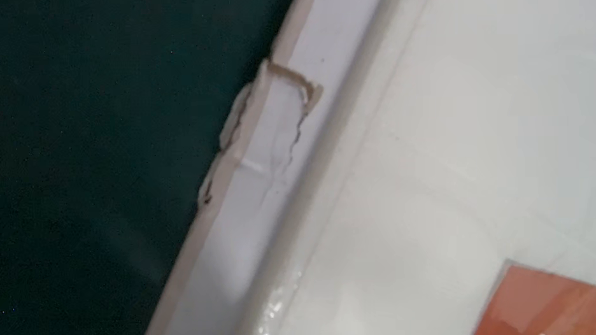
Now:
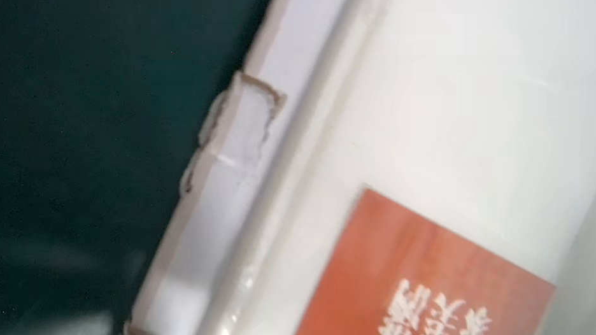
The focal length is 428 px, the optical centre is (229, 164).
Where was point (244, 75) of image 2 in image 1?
[272, 64]
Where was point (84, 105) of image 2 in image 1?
[80, 106]
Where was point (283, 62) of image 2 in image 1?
[318, 48]
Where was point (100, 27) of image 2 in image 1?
[96, 10]
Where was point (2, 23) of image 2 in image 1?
out of view
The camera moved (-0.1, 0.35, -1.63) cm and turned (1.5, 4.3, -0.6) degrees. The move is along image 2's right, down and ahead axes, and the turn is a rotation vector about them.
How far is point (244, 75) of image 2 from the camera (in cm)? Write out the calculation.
In image 1: (272, 64)
Lens distortion: small, but non-square pixels can throw off triangulation
Estimated depth ≈ 9.8 cm
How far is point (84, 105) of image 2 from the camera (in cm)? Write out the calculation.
In image 1: (80, 106)
Lens distortion: small
Corrected for the turn = (80, 106) rotated by (-1.5, -4.3, 0.6) degrees = (44, 114)
Disparity in x = 44 − 84 = -40 px
Pixels from centre = 44 − 229 = -185 px
Depth = (focal length × move right − pixels from centre × move ahead) ÷ disparity = (428 × (-0.1) − (-185) × (-1.63)) ÷ (-40) = (-42.8 − 301.55) ÷ (-40) = -344.35 ÷ (-40) = 8.6 cm
